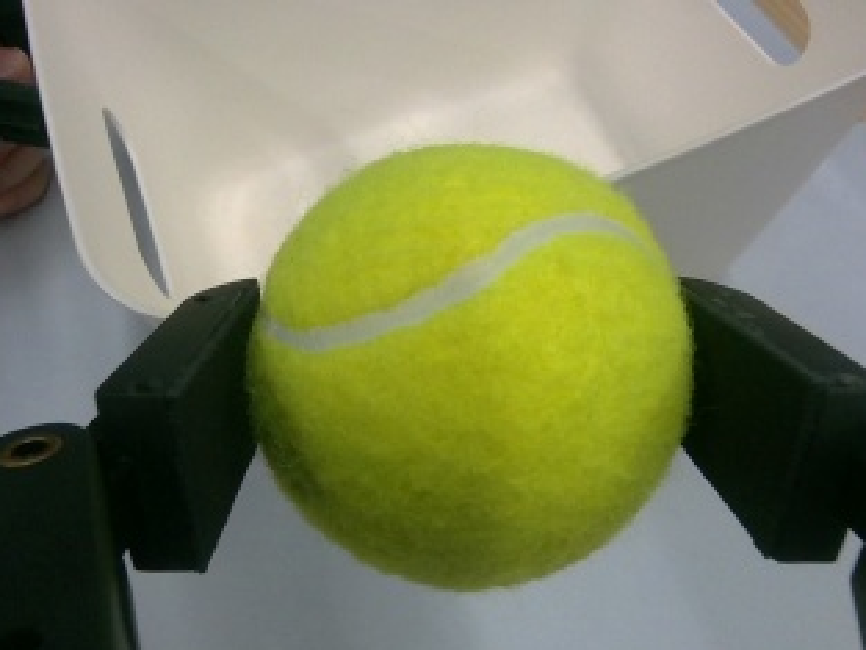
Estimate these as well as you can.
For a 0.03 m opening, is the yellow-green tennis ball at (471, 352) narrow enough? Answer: no
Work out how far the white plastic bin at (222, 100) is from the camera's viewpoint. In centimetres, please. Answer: 29.2 cm from the camera.
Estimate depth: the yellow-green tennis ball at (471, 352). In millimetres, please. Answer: Depth: 72 mm.
